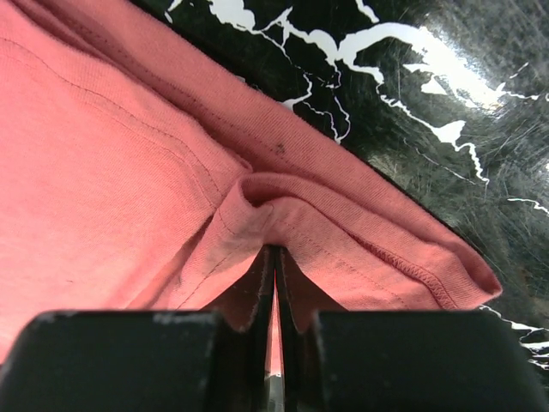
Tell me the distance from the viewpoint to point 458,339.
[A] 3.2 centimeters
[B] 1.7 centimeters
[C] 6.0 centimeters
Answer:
[A]
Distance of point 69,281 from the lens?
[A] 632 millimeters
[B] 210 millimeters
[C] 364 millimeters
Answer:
[B]
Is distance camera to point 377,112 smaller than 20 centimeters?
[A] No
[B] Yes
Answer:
[B]
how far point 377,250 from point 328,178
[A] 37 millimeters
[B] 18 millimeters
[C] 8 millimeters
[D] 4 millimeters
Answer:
[A]
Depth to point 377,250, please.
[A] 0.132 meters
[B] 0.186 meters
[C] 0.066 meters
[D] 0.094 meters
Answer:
[A]
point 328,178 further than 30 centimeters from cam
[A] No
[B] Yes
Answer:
[A]
